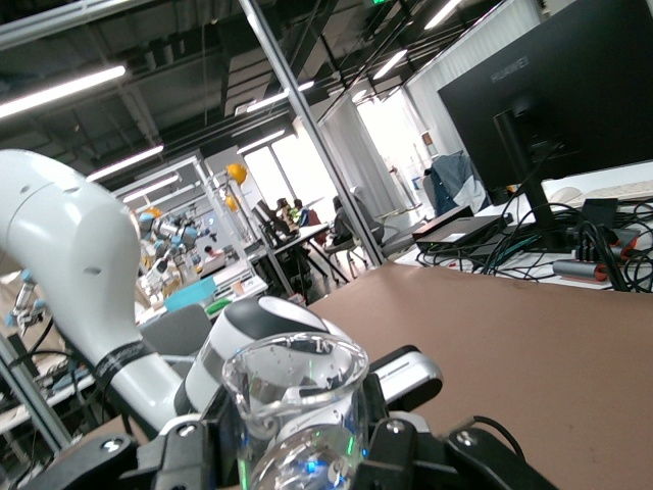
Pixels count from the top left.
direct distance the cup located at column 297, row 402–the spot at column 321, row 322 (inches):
6.9
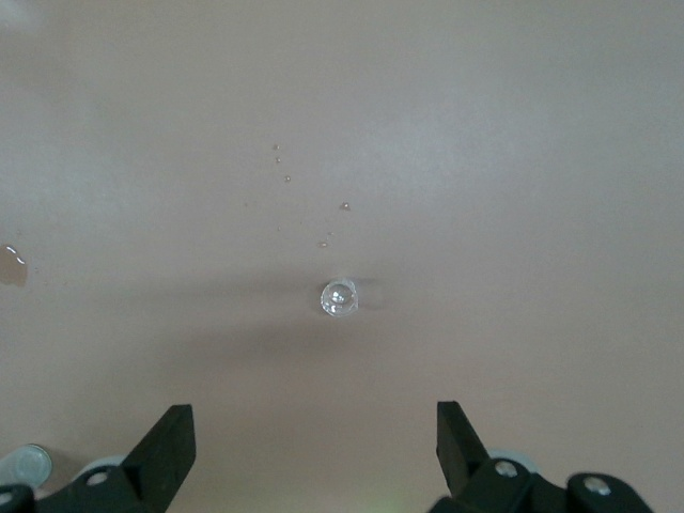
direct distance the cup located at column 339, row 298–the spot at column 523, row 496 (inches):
21.4
